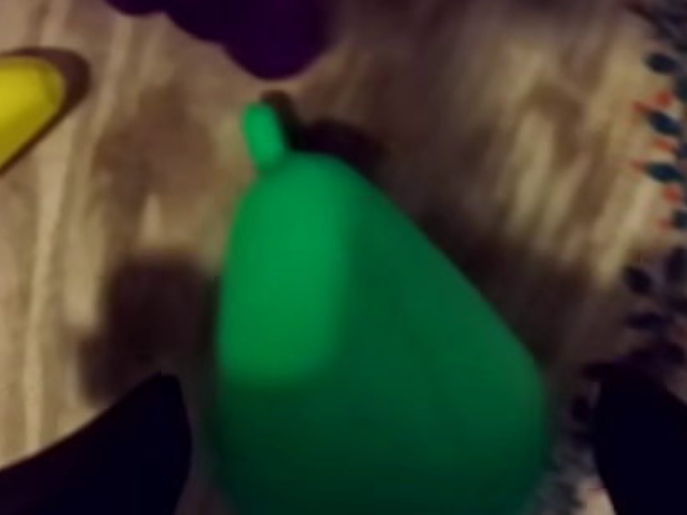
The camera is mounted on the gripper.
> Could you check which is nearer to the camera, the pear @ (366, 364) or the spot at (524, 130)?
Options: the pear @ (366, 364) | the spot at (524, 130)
the pear @ (366, 364)
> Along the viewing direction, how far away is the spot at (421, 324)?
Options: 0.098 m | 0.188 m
0.098 m
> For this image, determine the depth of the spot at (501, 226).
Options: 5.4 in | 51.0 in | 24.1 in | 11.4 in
5.4 in
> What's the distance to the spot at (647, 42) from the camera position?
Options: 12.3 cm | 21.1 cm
12.3 cm
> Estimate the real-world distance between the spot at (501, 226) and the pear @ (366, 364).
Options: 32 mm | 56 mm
56 mm
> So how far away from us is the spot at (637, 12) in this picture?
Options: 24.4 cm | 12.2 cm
12.2 cm
